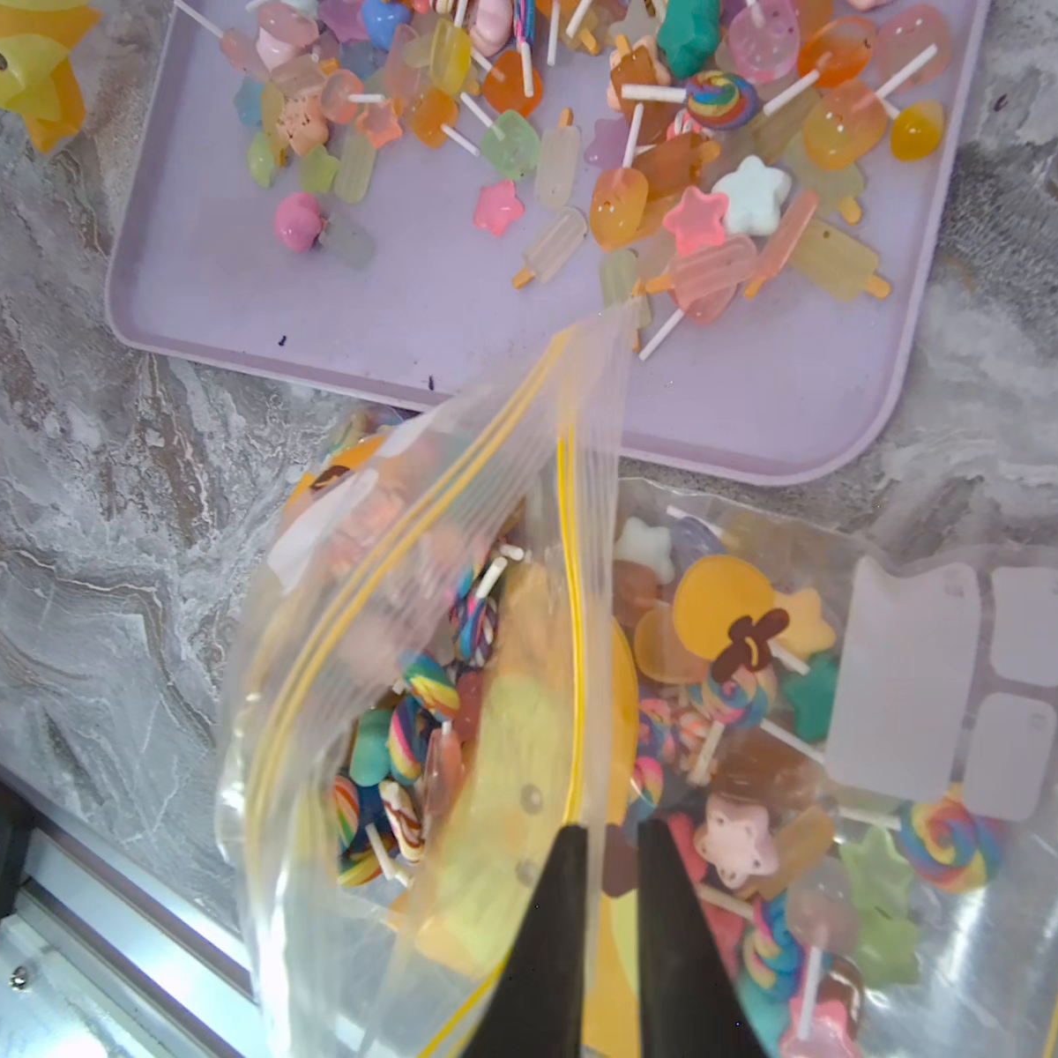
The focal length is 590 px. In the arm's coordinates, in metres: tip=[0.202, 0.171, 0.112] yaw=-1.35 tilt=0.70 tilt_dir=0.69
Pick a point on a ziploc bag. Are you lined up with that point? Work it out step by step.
Ziploc bag: at (959, 758)
Where the gripper would land if lowered vertically: (710, 749)
Offset right in the picture ≈ 0.062 m
Offset up in the picture ≈ 0.007 m
Picture right, in the arm's axes = (cos(yaw), sin(yaw)) = (cos(-1.35), sin(-1.35)) = (0.219, -0.976)
Picture up, in the arm's axes = (-sin(yaw), cos(yaw)) = (0.976, 0.219)
Move = offset right · picture right + offset up · picture up = 0.062 · (0.219, -0.976) + 0.007 · (0.976, 0.219) = (0.020, -0.059) m
New position = tip + move = (0.202, 0.171) + (0.020, -0.059) = (0.222, 0.112) m
Distance to move = √(0.020² + (-0.059)²) = 0.062 m
Lined up (within 0.02 m)? 0.062 ≥ 0.02, so no
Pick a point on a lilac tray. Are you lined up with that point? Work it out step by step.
Lilac tray: at (765, 394)
Where the gripper would land if lowered vertically: (710, 749)
Offset right in the picture ≈ 0.018 m
Offset up in the picture ≈ 0.103 m
Picture right, in the arm's axes = (cos(yaw), sin(yaw)) = (cos(-1.35), sin(-1.35)) = (0.219, -0.976)
Picture up, in the arm's axes = (-sin(yaw), cos(yaw)) = (0.976, 0.219)
Move = offset right · picture right + offset up · picture up = 0.018 · (0.219, -0.976) + 0.103 · (0.976, 0.219) = (0.104, 0.005) m
New position = tip + move = (0.202, 0.171) + (0.104, 0.005) = (0.306, 0.176) m
Distance to move = √(0.104² + 0.005²) = 0.104 m
Lined up (within 0.02 m)? 0.104 ≥ 0.02, so no
